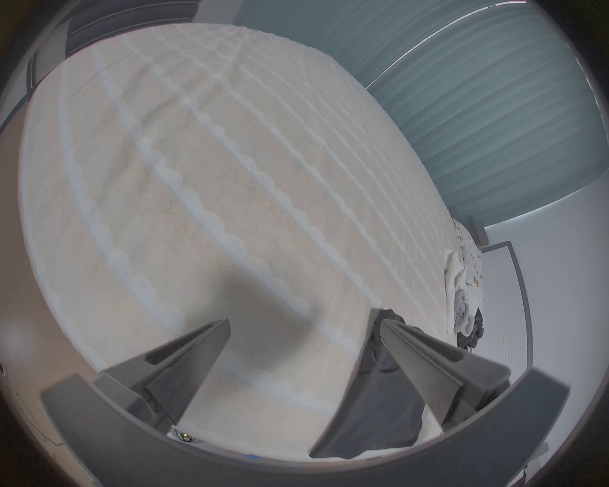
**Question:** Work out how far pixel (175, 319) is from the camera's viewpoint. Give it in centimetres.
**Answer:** About 9.5 centimetres from the camera.

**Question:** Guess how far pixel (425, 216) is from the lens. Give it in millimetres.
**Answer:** It's about 507 millimetres away.

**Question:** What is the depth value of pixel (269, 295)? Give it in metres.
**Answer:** Roughly 0.142 metres from the viewpoint.

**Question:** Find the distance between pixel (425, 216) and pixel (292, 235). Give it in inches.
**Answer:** 22.3 inches

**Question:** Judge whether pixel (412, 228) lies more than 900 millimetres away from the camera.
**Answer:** no

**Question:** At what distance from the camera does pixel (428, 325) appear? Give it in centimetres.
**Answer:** Pixel (428, 325) sits about 31.9 centimetres away.

